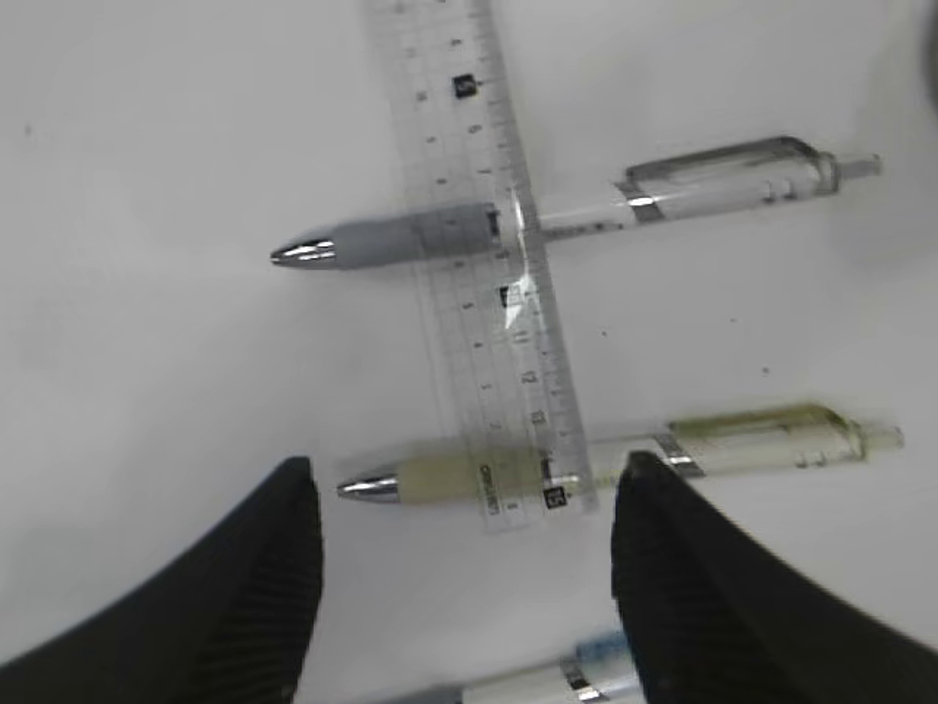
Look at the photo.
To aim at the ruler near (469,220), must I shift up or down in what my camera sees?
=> up
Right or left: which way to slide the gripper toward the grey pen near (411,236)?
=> left
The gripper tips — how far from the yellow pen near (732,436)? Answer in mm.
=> 99
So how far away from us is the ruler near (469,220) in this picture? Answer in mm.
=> 176
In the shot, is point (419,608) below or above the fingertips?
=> below
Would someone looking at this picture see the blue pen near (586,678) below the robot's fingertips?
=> yes
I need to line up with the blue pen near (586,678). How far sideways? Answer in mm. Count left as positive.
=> -34
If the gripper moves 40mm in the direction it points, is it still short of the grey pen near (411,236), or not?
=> yes
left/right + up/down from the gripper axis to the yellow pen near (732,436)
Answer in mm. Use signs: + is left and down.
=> [-72, 33]
